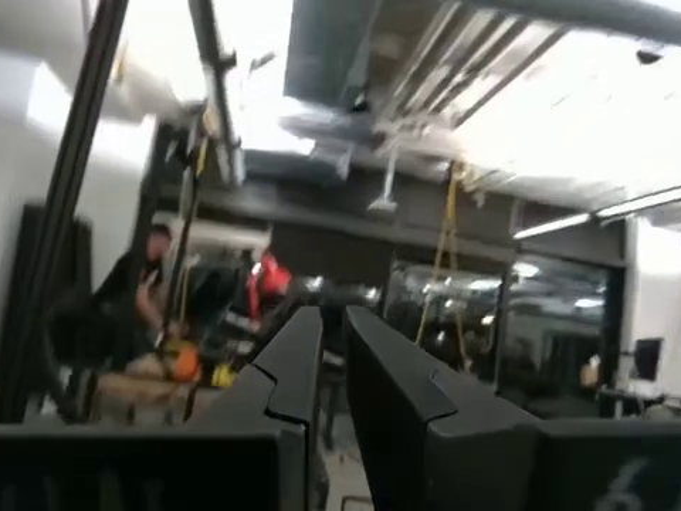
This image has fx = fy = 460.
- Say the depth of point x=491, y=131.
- about 312.8 cm
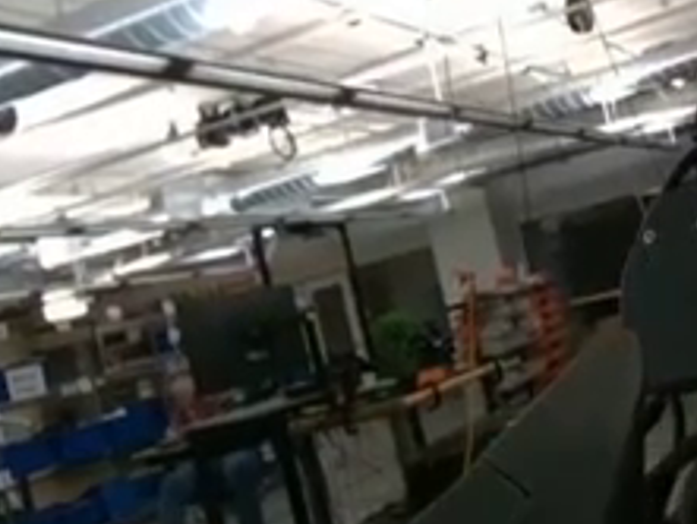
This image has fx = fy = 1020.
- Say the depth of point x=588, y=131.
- about 528.4 cm
